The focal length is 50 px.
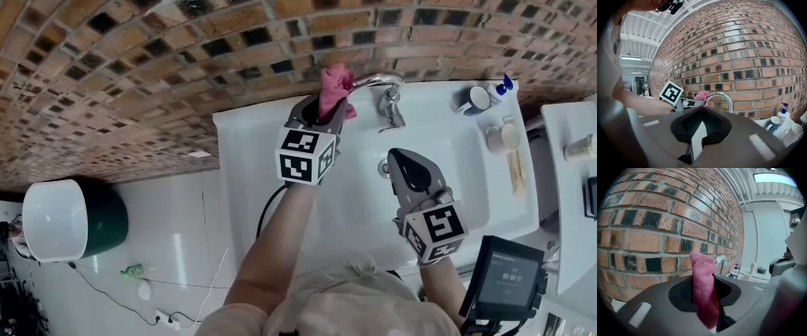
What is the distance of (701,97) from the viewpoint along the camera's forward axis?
239 mm

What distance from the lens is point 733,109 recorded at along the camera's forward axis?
0.25 meters

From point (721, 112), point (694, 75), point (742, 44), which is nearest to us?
point (721, 112)

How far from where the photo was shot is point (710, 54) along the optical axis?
316mm

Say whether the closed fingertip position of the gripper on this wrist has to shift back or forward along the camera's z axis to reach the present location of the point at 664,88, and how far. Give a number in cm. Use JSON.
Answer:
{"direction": "forward", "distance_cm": 3.7}

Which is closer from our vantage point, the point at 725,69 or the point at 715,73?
the point at 725,69

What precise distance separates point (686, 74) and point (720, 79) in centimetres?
29.3

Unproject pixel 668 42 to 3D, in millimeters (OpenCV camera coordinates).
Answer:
(-677, -796, 704)

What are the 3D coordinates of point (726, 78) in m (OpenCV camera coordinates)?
(0.138, -0.029, 0.276)

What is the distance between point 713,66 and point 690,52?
265mm

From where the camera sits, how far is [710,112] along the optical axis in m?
0.08

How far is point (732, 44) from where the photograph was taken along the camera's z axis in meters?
0.24

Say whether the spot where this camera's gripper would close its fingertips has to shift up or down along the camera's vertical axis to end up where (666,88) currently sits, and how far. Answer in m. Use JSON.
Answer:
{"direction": "up", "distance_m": 0.032}

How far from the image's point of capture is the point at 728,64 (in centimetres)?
26.6

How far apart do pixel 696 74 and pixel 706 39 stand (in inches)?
11.79

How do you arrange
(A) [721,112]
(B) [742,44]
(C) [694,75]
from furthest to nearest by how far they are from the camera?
(C) [694,75]
(B) [742,44]
(A) [721,112]

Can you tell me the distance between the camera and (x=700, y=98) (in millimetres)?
238

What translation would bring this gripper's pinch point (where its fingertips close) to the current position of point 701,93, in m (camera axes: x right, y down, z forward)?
(0.000, 0.000, 0.142)

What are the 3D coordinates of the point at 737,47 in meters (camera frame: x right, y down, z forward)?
(0.212, -0.216, 0.226)

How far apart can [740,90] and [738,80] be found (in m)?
0.06

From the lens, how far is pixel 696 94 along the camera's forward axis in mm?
390

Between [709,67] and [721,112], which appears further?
[709,67]

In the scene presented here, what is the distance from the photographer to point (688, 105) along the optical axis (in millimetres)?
189

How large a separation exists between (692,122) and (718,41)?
1.431ft

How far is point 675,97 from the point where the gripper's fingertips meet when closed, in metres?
0.10

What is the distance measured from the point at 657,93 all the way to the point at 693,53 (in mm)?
1471

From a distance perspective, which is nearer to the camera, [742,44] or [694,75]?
[742,44]
